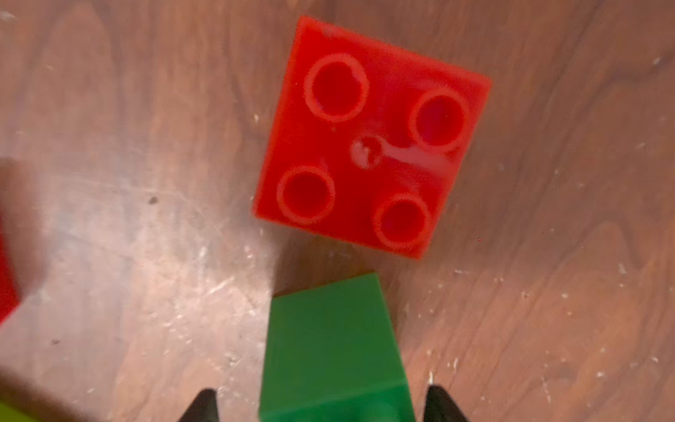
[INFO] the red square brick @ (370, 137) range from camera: 6.8 centimetres
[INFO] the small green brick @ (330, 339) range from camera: 9.9 centimetres
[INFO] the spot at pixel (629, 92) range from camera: 10.8 centimetres
